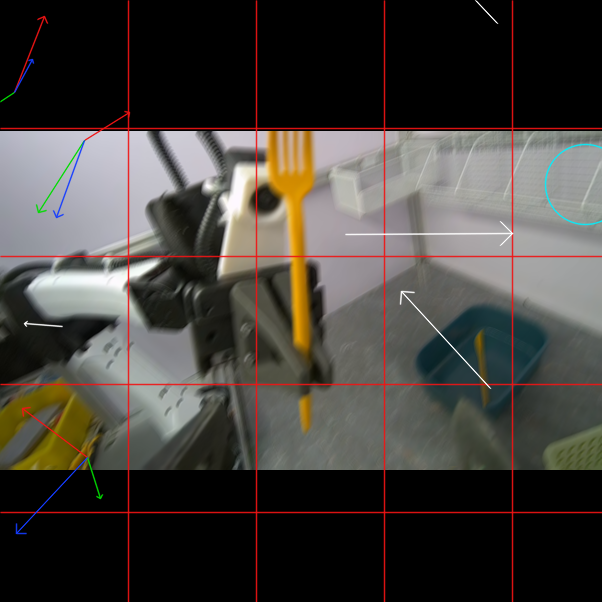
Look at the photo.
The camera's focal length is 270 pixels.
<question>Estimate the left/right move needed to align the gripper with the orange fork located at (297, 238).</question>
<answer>1.9 centimetres left</answer>
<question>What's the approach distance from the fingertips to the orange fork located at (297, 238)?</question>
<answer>6.6 centimetres</answer>
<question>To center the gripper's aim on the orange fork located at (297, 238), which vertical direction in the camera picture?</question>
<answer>up</answer>
